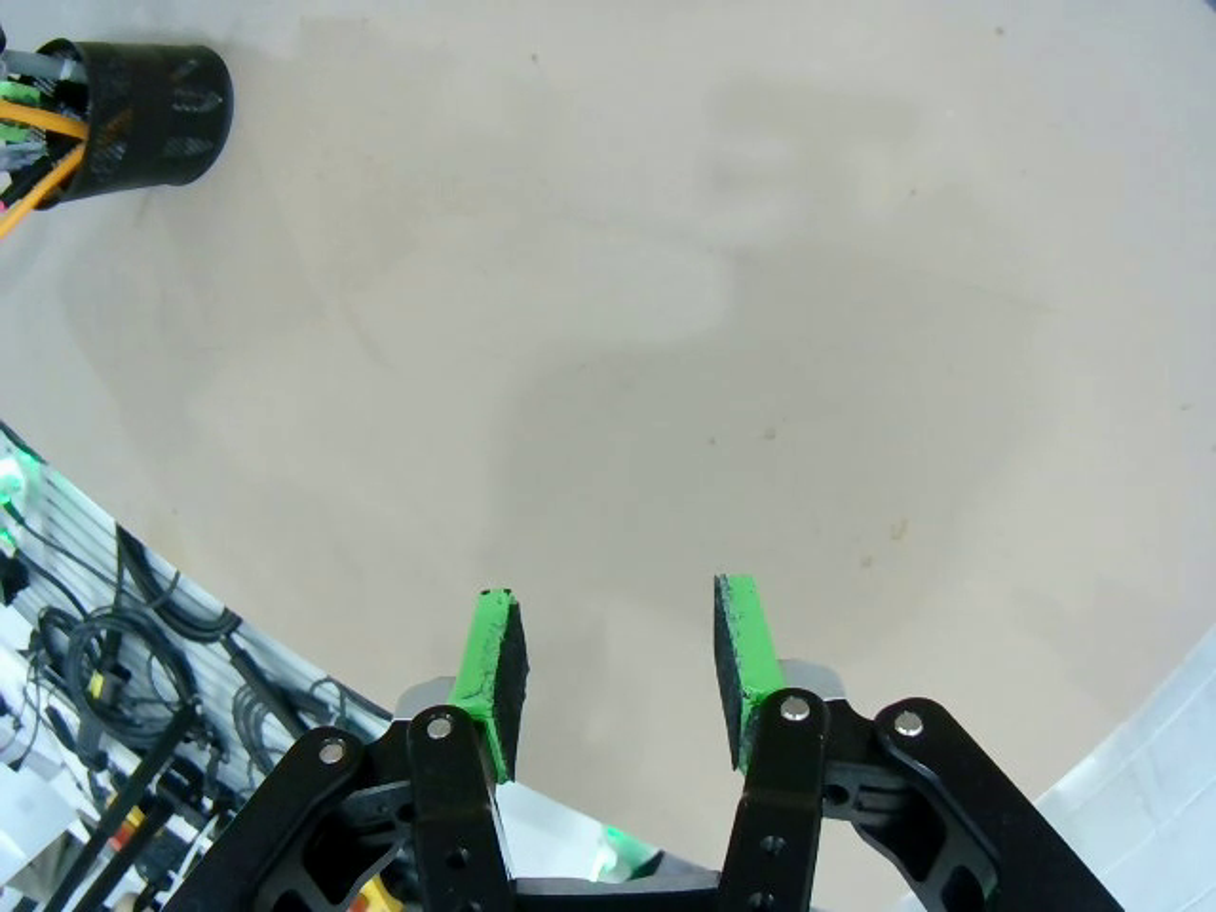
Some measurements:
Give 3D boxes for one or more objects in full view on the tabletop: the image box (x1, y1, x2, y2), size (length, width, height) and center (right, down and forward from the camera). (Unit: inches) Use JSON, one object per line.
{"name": "black mesh pen holder", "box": [40, 40, 234, 207], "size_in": [3.7, 2.9, 3.7], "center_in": [-9.3, -6.9, 9.8]}

